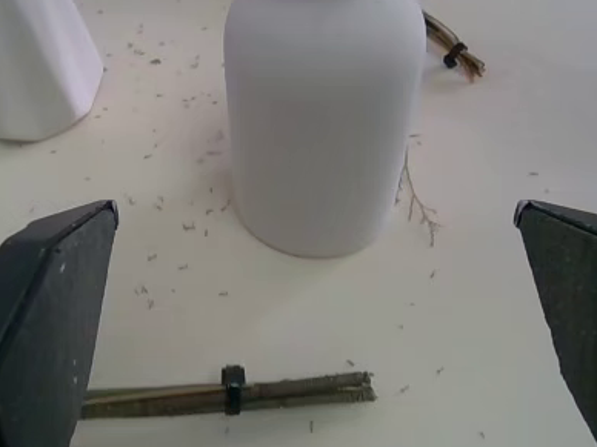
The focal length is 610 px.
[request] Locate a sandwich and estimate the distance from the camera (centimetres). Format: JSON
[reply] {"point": null, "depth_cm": null}
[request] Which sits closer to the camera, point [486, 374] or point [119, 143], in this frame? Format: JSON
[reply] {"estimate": "point [486, 374]"}
